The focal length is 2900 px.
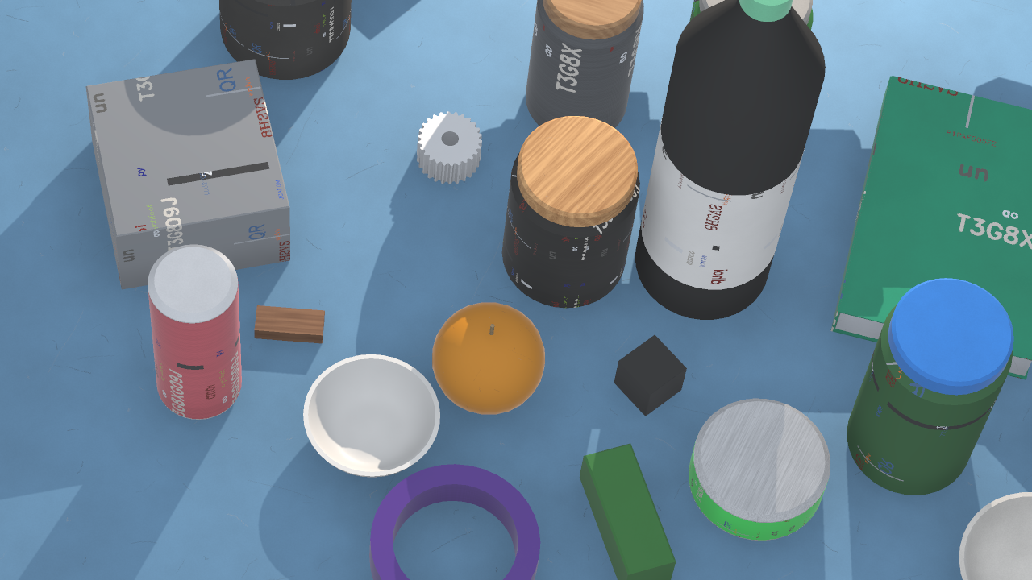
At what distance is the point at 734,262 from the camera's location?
1809 millimetres

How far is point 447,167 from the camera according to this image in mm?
1895

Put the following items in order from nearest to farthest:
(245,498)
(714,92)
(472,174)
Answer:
(714,92), (245,498), (472,174)

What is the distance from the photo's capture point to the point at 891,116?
6.321 feet

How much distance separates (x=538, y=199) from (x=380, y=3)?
0.268m

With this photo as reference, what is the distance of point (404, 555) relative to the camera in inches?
69.95

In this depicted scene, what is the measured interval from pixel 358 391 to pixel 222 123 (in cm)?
19.1

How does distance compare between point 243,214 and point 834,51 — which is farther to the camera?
point 834,51

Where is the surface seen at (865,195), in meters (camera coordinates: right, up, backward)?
(0.228, 0.062, -1.895)

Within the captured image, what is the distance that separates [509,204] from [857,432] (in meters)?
0.259

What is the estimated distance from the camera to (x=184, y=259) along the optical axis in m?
1.715

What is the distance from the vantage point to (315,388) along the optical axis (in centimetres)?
179.9

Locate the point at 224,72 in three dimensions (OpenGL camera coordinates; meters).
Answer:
(-0.187, 0.139, -1.860)

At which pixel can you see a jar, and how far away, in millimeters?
(930, 386), 1698 millimeters

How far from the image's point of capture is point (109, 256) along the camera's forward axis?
6.122 ft

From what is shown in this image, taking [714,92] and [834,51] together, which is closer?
[714,92]

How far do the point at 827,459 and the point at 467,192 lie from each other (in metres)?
0.304

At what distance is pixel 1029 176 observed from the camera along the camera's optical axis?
1.911 metres
